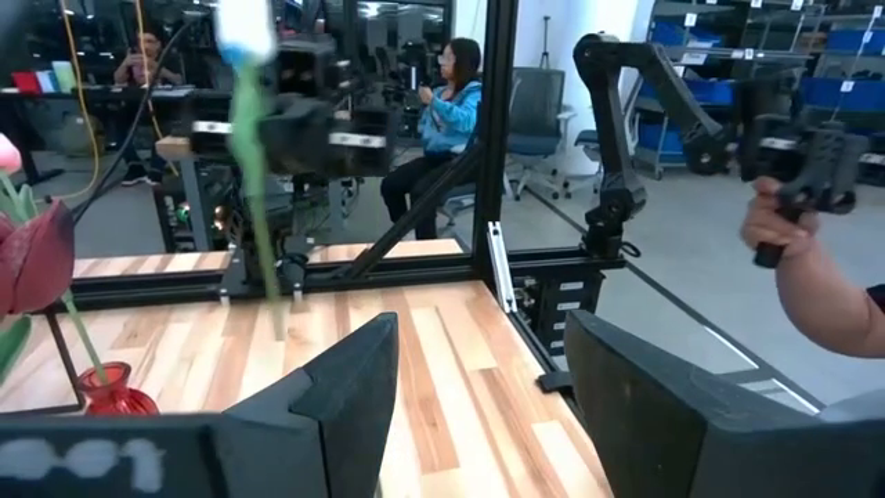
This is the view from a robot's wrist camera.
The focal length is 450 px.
Operator: If a plan requires the vase to be right of the gripper in the camera view, is that requirement met?
Robot: no
Operator: If the wrist turned the camera toward the vase, would it be turning left or right?
Robot: left
